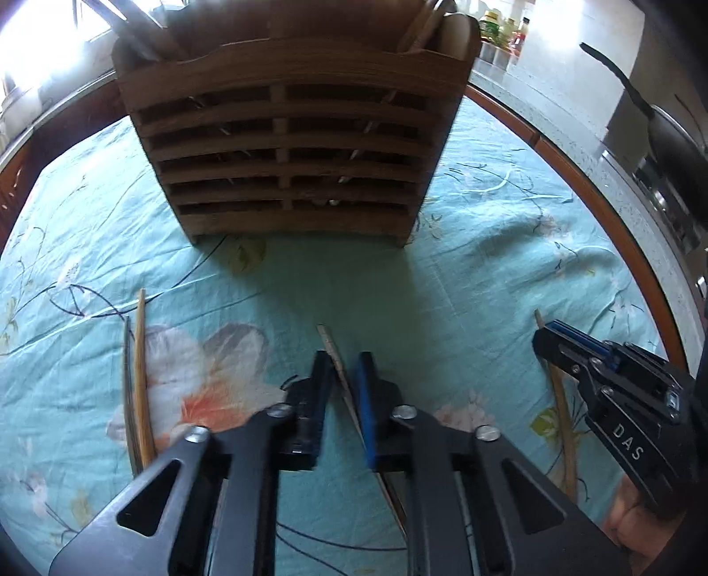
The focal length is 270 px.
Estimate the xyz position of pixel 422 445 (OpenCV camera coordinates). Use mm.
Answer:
(23, 43, 65)

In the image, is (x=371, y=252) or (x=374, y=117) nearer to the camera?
(x=374, y=117)

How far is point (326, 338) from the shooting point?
13.1cm

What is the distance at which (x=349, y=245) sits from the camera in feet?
0.527

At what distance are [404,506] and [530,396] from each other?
9.2 centimetres

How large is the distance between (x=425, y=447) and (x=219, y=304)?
11.8 centimetres

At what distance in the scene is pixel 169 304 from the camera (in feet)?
0.432

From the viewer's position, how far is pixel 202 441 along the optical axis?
6.4 centimetres

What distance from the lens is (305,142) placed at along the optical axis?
0.337 ft

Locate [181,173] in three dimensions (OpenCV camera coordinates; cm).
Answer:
(-7.8, -5.7, 10.8)

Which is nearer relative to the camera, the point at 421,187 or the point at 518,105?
the point at 421,187

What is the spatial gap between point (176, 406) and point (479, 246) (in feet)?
0.671

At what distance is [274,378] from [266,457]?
5.9 cm

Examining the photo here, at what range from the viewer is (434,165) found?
11.3cm

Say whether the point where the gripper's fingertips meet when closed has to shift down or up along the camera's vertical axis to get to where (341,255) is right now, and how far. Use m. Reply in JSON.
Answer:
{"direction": "up", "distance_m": 0.055}

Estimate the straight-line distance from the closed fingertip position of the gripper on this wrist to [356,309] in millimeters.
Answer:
28

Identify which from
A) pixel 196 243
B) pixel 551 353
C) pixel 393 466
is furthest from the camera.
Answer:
pixel 196 243

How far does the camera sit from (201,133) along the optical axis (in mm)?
93

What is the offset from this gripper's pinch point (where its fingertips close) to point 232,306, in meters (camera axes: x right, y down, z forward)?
(-0.056, -0.026, 0.004)

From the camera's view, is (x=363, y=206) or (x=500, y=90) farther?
(x=500, y=90)

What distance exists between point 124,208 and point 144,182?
3.2 centimetres

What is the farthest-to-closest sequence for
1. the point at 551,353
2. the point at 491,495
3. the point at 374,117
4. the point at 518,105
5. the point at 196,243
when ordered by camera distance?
the point at 518,105 > the point at 196,243 > the point at 551,353 > the point at 374,117 > the point at 491,495

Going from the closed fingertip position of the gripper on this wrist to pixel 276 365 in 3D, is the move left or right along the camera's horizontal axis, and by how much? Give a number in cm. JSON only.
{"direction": "left", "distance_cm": 3.0}

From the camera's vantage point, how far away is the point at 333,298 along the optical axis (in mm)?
142

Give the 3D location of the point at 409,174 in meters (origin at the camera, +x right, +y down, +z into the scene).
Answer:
(0.032, -0.055, 0.118)

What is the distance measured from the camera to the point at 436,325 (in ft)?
0.455

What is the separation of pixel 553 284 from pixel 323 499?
0.205 meters
